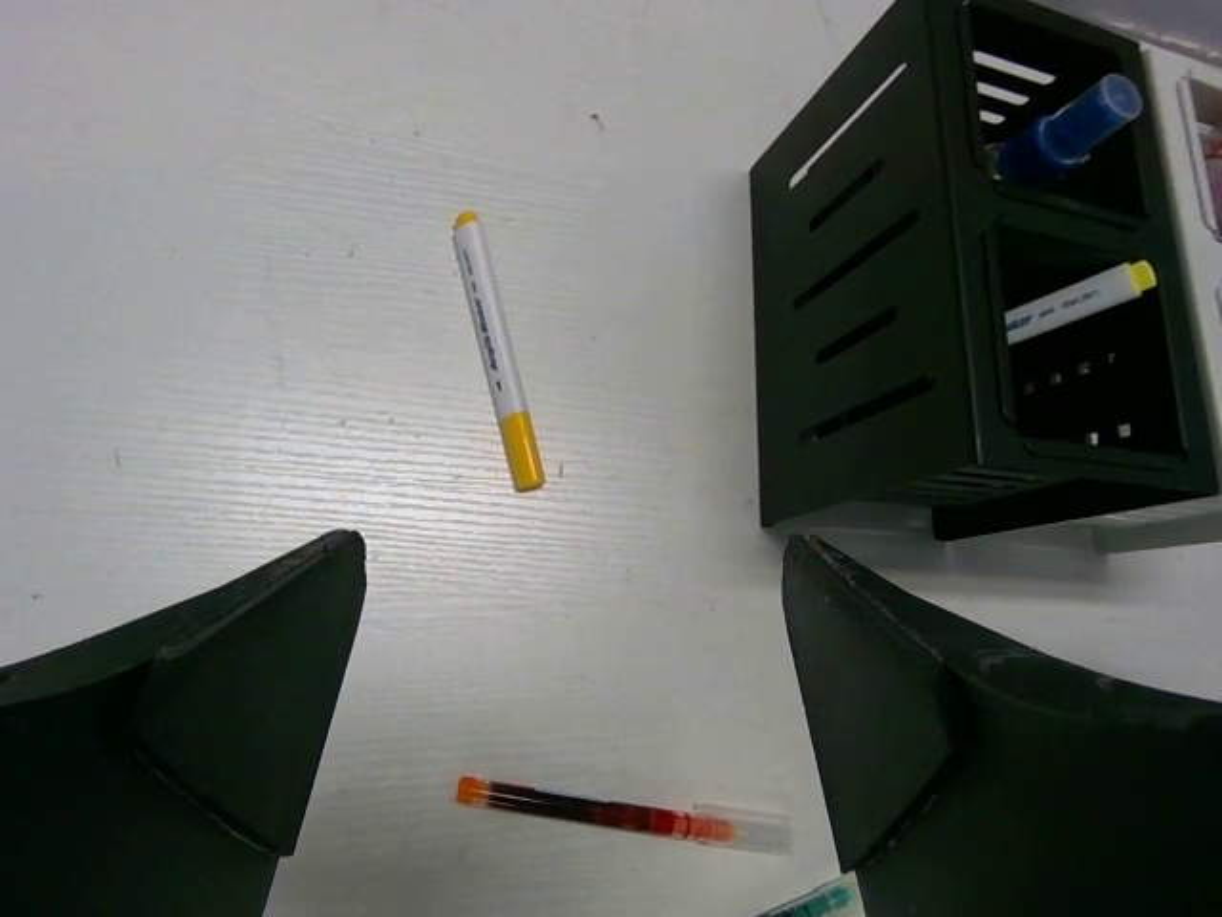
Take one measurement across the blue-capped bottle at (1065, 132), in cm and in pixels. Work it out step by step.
Real size: about 2.0 cm
Opposite edges: (1054, 114), (1084, 161)
Size in pixels = sqrt((1084 - 1054)^2 + (161 - 114)^2) = 56 px
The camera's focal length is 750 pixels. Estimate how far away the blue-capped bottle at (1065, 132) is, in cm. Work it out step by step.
Distance = focal length * real size / size in pixels = 750 * 2.0 / 56 = 26.8 cm
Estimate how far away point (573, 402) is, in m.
0.329
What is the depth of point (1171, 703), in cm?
6.4
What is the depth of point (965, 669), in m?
0.080
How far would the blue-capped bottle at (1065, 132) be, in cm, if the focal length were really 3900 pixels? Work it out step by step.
Distance = focal length * real size / size in pixels = 3900 * 2.0 / 56 = 139.3 cm
